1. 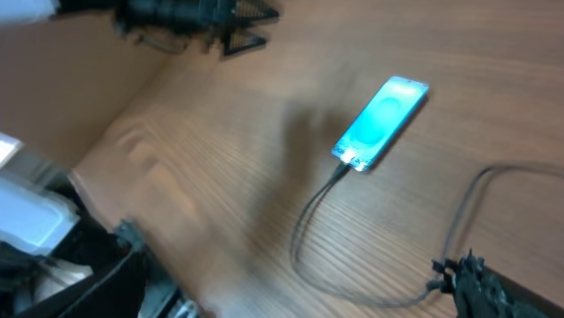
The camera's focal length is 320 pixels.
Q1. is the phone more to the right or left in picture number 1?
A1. right

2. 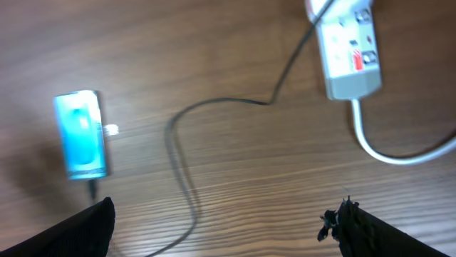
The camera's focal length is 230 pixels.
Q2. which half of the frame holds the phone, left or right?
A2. left

